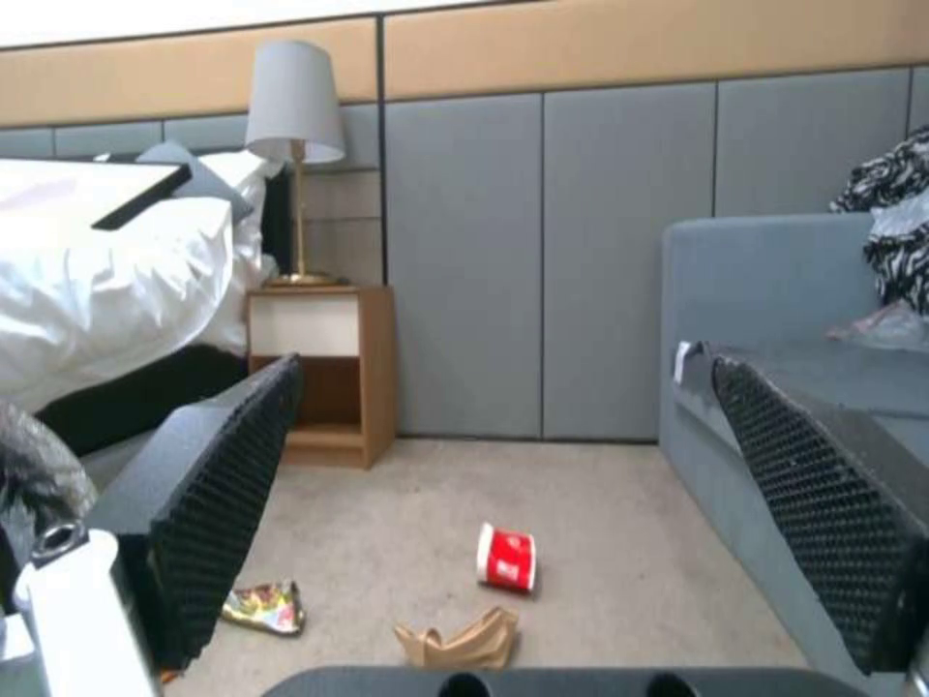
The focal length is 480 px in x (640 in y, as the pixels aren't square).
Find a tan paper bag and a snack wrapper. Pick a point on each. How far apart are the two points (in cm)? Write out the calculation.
Tan paper bag: at (460, 641), depth ≈ 64.7 cm
Snack wrapper: at (263, 608), depth ≈ 80.4 cm
Gap in the image plane ≈ 33.6 cm
Depth gap = 80.4 - 64.7 = 15.7 cm
Straight-line distance = sqrt(gap in the image plane^2 + depth gap^2) = sqrt(33.6^2 + 15.7^2) = 37.1 cm
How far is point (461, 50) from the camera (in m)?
1.59
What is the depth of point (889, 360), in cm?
93.0
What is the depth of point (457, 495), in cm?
127.1
